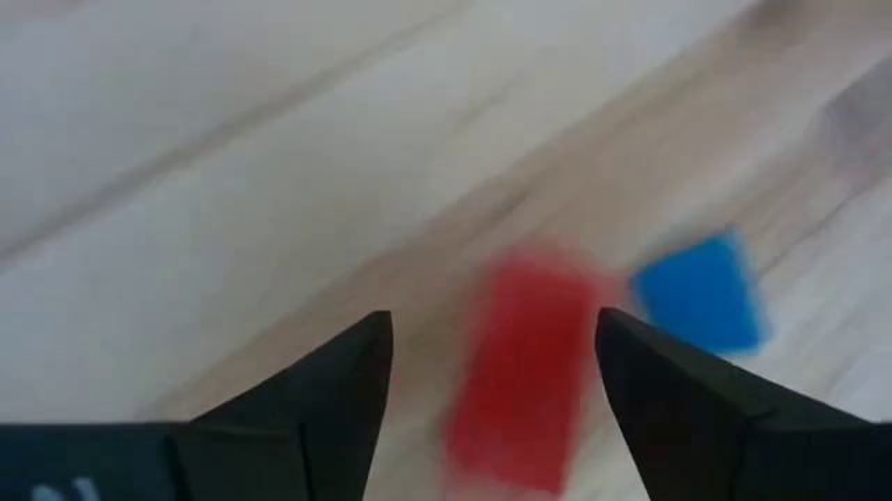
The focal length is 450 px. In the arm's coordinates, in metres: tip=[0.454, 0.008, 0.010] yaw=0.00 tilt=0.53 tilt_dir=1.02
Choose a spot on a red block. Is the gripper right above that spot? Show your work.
Red block: pixel (520, 369)
Where the gripper would land: (475, 326)
Offset right in the picture ≈ 0.012 m
Offset up in the picture ≈ -0.012 m
Picture right, in the arm's axes = (cos(yaw), sin(yaw)) = (cos(0.00), sin(0.00)) = (1.000, 0.000)
Picture up, in the arm's axes = (-sin(yaw), cos(yaw)) = (0.000, 1.000)
Move = offset right · picture right + offset up · picture up = 0.012 · (1.000, 0.000) + (-0.012) · (0.000, 1.000) = (0.012, -0.012) m
New position = tip + move = (0.454, 0.008) + (0.012, -0.012) = (0.466, -0.004) m
Distance to move = √(0.012² + (-0.012)²) = 0.017 m
Lined up (within 0.02 m)? 0.017 < 0.02, so yes
